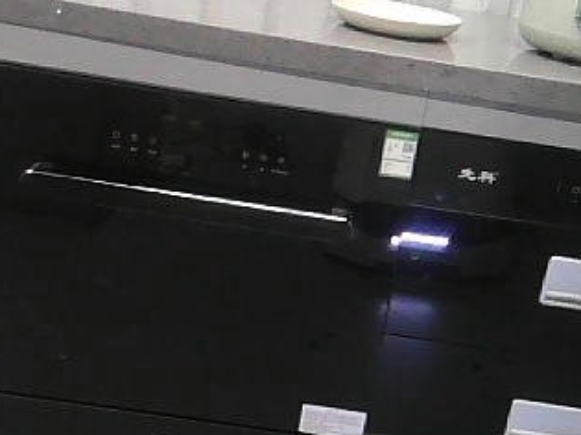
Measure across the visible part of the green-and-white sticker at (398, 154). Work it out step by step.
Actual span ≈ 6.4 cm
Opposite edges: (395, 178), (402, 131)
Span in pixels = √((402 - 395)² + (178 - 131)²) = 48 px
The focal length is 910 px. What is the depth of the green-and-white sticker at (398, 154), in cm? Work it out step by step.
Depth = focal length · actual span / span in pixels = 910 · 6.4 / 48 = 121.3 cm
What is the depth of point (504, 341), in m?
1.329
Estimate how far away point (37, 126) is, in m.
1.221
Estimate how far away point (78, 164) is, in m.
1.241
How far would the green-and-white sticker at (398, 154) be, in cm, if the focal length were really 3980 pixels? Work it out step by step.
Depth = focal length · actual span / span in pixels = 3980 · 6.4 / 48 = 530.7 cm
